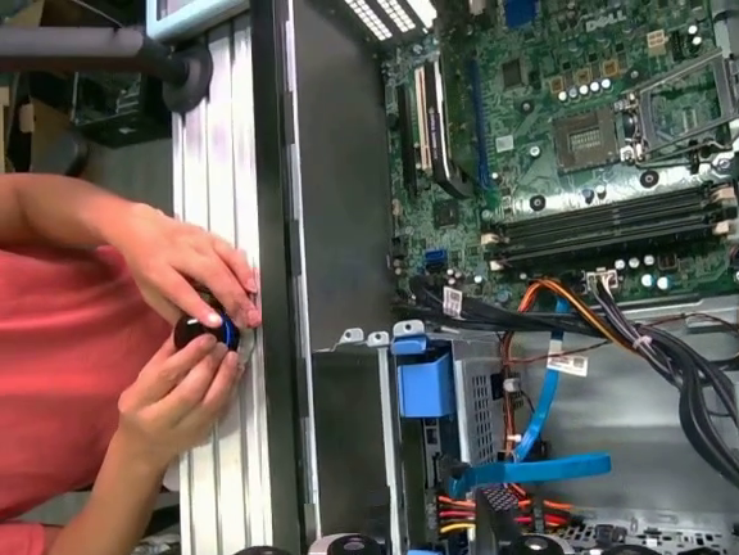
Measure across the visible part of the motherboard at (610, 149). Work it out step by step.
Real span ~ 25.1 cm
Edges: (391, 155), (732, 147)
Span in pixels = sqrt((732 - 391)**2 + (155 - 147)**2) = 341 px
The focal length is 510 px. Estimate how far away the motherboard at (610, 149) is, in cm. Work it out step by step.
Distance from the camera = focal length * real span / span in pixels = 510 * 25.1 / 341 = 37.5 cm
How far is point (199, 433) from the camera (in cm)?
49.4
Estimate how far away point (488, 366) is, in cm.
30.3
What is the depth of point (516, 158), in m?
0.388
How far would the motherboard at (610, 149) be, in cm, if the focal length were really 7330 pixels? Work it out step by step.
Distance from the camera = focal length * real span / span in pixels = 7330 * 25.1 / 341 = 539.5 cm
